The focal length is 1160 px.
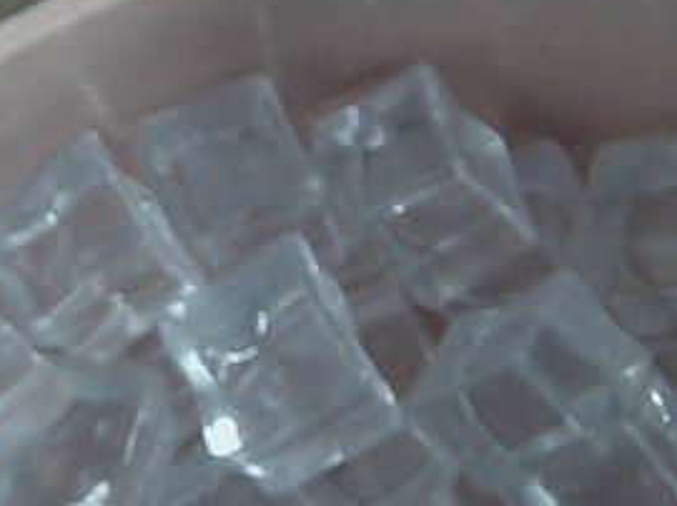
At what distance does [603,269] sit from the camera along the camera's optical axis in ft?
0.531

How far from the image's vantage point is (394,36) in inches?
5.78

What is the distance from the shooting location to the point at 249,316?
6.06 inches

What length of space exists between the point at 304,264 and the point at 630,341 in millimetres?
47

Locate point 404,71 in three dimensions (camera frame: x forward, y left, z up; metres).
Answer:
(0.153, -0.009, 0.024)

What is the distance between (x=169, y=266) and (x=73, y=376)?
0.019 meters

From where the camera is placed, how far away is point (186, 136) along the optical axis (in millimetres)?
149

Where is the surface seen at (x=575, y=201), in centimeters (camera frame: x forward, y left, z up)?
(16.1, -3.2, 0.7)

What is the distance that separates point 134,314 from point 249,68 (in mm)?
35

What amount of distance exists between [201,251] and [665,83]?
6.2cm

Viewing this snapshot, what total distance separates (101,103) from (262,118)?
0.021 m

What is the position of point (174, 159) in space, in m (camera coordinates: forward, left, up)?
(0.149, 0.021, 0.012)

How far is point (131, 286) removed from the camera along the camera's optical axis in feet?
0.490

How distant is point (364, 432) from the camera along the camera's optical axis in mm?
161

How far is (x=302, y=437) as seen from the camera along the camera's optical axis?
0.159 m

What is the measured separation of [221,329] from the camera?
0.503ft

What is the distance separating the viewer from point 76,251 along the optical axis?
147 millimetres

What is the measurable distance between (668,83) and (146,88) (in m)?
0.065
